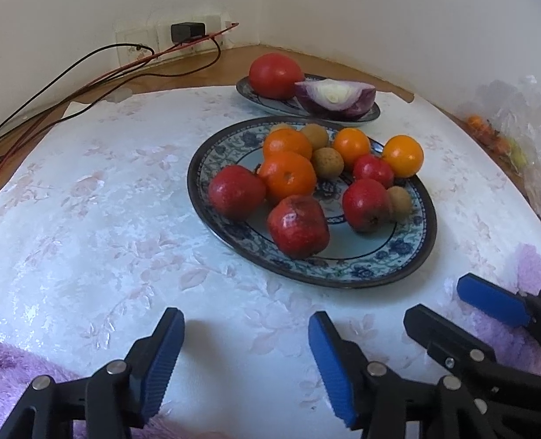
- Work out how far the spot at pixel x=61, y=250 is from the camera's viewpoint. (in inches) Digits only.
= 5.3
- what depth is the spot at pixel x=402, y=312 at
(in inches) Digits only.
= 5.3
- What is the true 3D distance from the spot at pixel x=30, y=202 to the spot at pixel x=424, y=366 in inches? Digits only.
= 12.1
